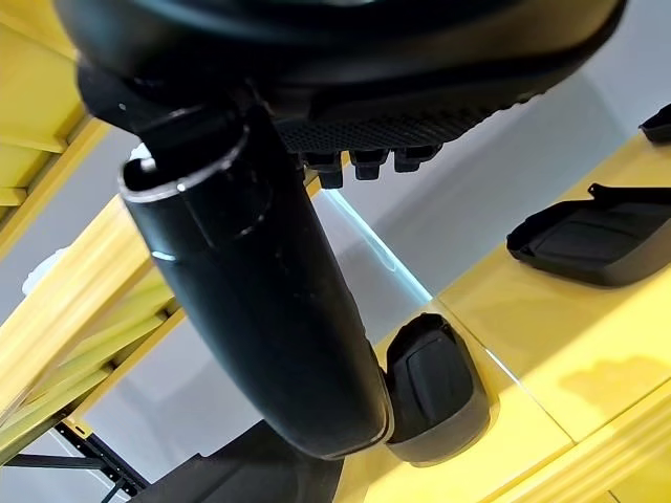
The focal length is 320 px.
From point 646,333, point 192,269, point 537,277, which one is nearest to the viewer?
point 192,269

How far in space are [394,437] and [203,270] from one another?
15.42 inches

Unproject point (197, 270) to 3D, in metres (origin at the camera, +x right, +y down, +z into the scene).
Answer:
(-0.026, 0.002, 0.060)

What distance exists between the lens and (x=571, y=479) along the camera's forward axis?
0.862 ft

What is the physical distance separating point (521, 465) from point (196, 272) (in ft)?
1.128

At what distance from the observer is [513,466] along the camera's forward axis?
0.935 feet

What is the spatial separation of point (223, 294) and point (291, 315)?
1.4 centimetres

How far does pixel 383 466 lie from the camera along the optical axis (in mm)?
404

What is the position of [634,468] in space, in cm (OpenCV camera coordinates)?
(25.4, 17.8, 25.8)

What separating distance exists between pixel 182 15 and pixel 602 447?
0.375 metres

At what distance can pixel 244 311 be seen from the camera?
0.210 ft

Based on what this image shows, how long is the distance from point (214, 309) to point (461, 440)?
366mm

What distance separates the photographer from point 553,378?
1.064 feet

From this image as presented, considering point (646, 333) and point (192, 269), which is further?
point (646, 333)

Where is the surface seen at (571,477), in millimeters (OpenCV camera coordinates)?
(201, 185, 263)

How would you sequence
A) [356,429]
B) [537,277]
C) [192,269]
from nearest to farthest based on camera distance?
1. [192,269]
2. [356,429]
3. [537,277]

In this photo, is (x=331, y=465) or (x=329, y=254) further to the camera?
(x=331, y=465)

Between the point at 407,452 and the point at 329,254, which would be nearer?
the point at 329,254

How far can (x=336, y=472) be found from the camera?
1.231 feet

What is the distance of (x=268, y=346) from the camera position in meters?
0.068

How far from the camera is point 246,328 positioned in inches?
2.59

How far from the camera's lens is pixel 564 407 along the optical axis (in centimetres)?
29.2

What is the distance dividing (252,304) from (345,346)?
2.6 cm
